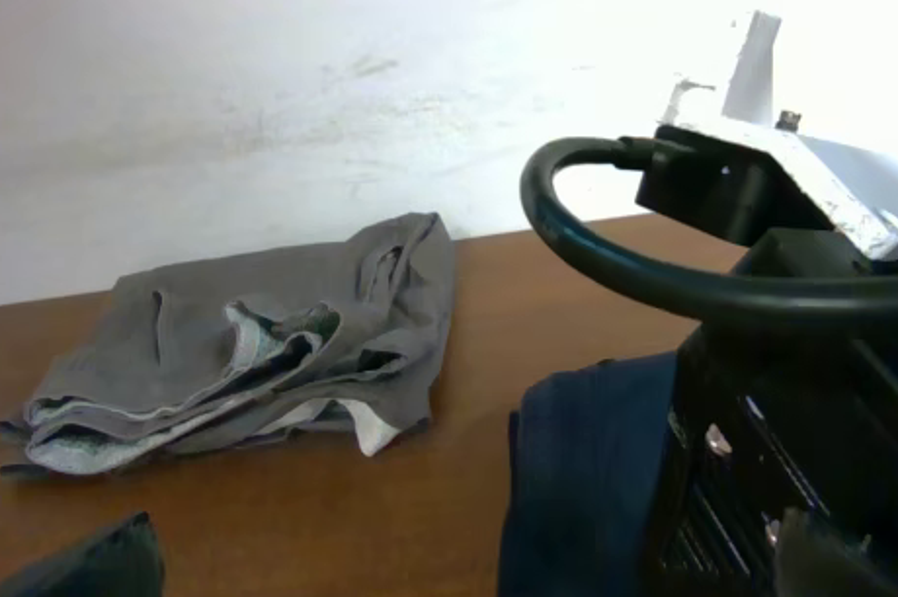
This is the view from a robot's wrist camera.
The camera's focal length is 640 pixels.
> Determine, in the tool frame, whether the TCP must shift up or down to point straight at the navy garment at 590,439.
down
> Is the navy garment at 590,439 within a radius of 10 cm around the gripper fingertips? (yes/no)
no
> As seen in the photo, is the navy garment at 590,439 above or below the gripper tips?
above
